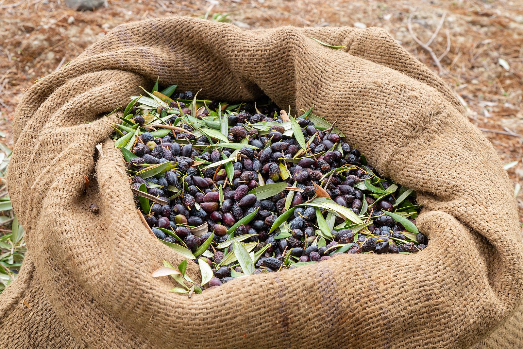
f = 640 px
Q1. Can you tell how far the olive pile is from the camera (millimeters)? A rough figure will do.
A1. 750

Q2. Estimate the camera's range to the surface at (251, 53). Answer in millimeters. A rough figure will do.
A2. 860

Q3. How far into the scene is the green olive leaf at (268, 190), counting from the camera (millimeters)? A rough figure will do.
A3. 746

Q4. The surface at (310, 193) is less than 320 millimetres from camera, true? True or false?
A4. false

Q5. Estimate how far from the lens the surface at (363, 145) is. Answer in millimeters. A rough figure will do.
A5. 809

